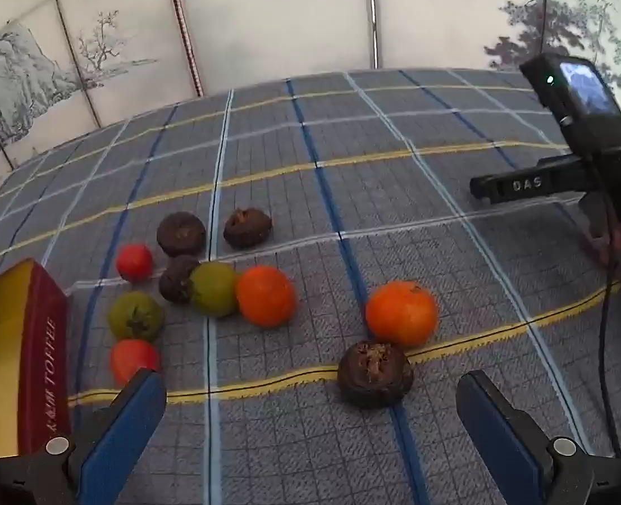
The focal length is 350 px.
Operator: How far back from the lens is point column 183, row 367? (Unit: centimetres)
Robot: 21.2 centimetres
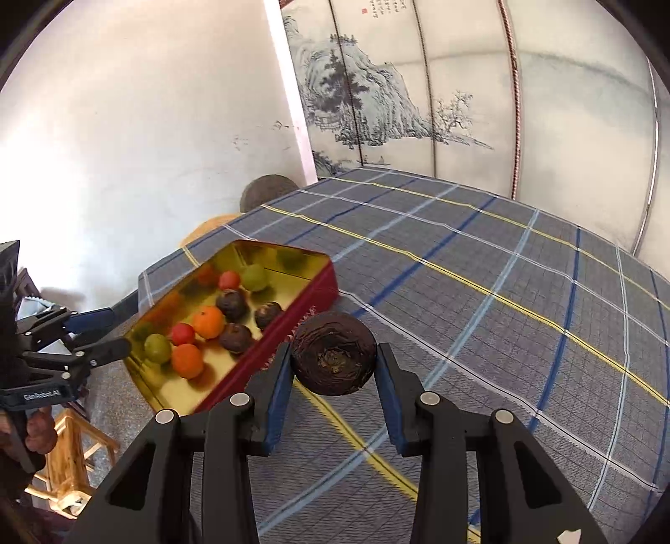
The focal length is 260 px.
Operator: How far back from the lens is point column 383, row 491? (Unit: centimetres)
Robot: 13.4 centimetres
